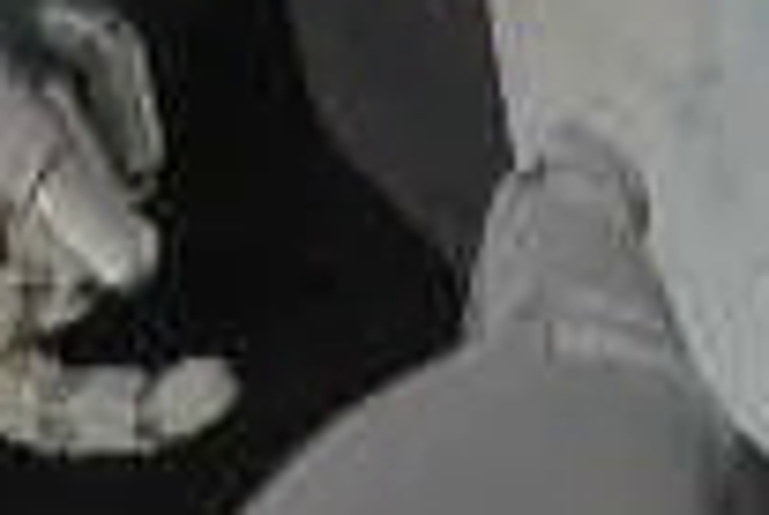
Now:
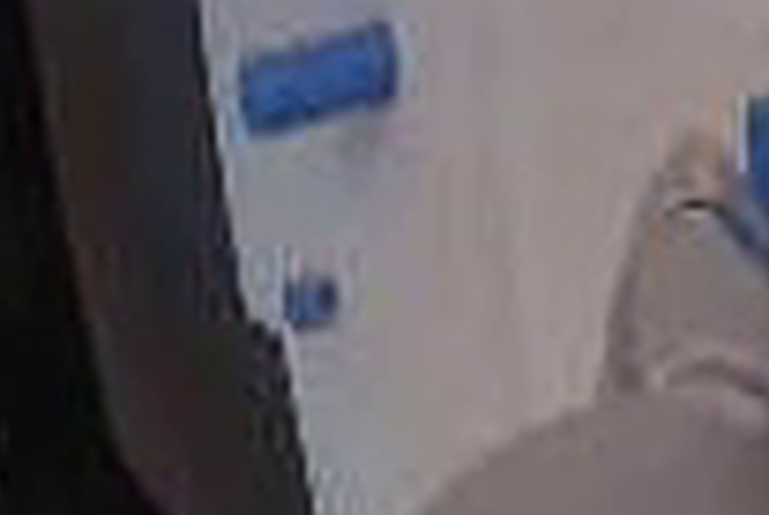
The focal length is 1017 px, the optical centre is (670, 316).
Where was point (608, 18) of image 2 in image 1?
out of view
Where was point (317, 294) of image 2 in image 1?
out of view
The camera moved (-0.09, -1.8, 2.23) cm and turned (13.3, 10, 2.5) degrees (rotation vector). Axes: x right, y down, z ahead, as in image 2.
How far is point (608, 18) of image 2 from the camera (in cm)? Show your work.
In image 1: out of view, so can't triangulate
Depth ≈ 18.9 cm
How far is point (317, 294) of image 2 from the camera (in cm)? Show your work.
In image 1: out of view, so can't triangulate
Depth ≈ 27.6 cm
